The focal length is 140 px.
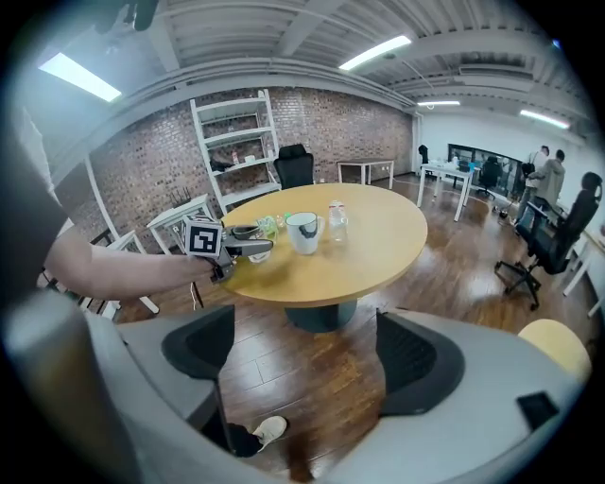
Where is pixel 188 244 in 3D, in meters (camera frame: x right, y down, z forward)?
(-0.214, 0.010, 0.223)

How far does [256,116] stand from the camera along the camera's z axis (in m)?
1.932

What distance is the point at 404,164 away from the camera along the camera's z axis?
424.7cm

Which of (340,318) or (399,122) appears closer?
(340,318)

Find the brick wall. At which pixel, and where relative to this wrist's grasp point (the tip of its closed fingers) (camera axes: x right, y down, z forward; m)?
(237, 143), offset (-1.110, -1.670, 1.913)

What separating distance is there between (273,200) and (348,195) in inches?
17.91

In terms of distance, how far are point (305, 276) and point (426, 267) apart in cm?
140.5

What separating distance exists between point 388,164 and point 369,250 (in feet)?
16.520

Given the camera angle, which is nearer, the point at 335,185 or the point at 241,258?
the point at 241,258

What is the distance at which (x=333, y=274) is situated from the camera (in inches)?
11.89

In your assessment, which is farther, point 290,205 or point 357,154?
point 357,154

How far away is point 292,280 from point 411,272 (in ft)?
4.201

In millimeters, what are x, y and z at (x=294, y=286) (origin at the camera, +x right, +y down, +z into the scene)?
(-20, 101, 291)

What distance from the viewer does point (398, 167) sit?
164.39 inches

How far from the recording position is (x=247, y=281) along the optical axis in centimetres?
32.2

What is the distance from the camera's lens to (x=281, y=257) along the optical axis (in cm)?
37.9

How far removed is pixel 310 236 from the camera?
0.334m

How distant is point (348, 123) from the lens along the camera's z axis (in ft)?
8.954
